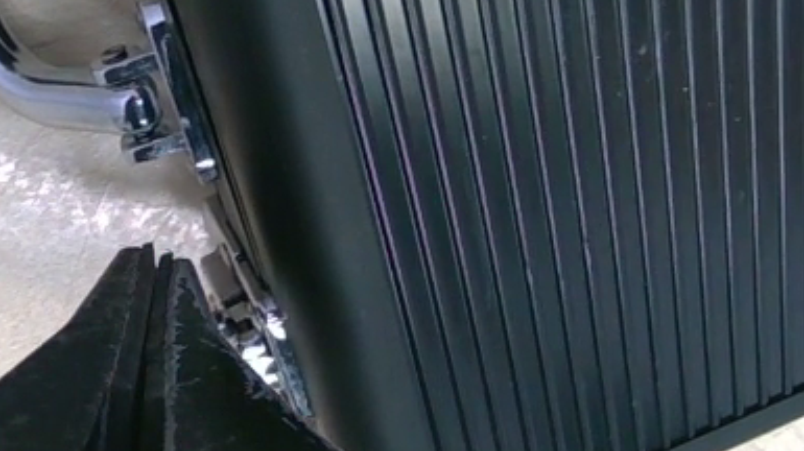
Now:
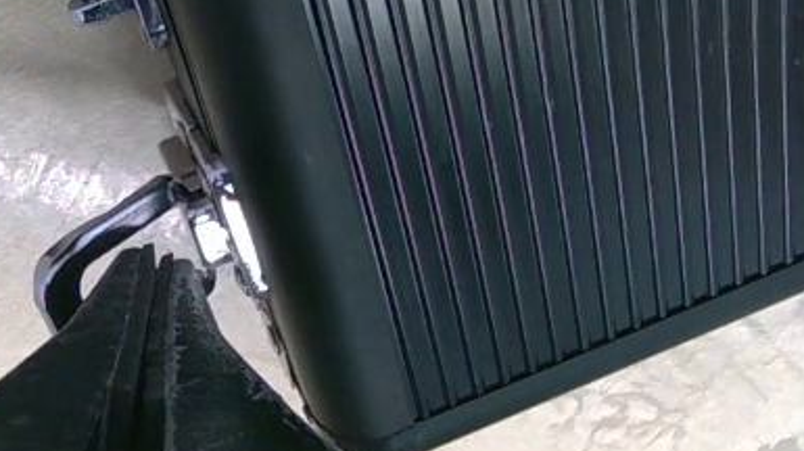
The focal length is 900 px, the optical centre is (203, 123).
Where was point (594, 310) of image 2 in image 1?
[622, 429]
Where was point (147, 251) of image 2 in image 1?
on the gripper
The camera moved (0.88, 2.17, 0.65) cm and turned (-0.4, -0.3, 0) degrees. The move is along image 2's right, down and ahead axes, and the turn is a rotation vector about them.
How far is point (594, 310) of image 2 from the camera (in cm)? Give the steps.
Match in image 1: (622, 429)
Lens distortion: small
With the camera's turn undone = (622, 429) rotated by (0.4, 0.3, 0) degrees = (627, 423)
Disparity in y = 423 - 310 = 113 px
Pixels from centre = 423 - 123 = 300 px
Depth = (focal length × move down - pixels from centre × move ahead) / disparity = (900 × 2.17 - 300 × 0.65) / 113 = (1953 - 195) / 113 = 1758 / 113 = 15.6 cm
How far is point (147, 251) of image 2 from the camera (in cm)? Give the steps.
Match in image 1: it moves with the camera, so can't triangulate
Estimated depth ≈ 14.2 cm
